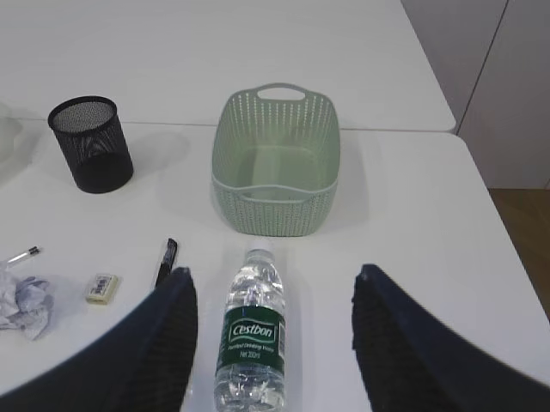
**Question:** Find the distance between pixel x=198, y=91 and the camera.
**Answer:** 76.4 centimeters

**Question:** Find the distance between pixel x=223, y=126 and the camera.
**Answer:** 56.8 centimeters

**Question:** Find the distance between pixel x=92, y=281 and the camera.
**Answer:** 48.1 centimeters

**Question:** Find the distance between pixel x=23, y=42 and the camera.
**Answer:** 89.2 centimeters

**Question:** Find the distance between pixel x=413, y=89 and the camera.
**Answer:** 77.5 centimeters

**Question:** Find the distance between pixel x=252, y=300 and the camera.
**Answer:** 40.1 centimeters

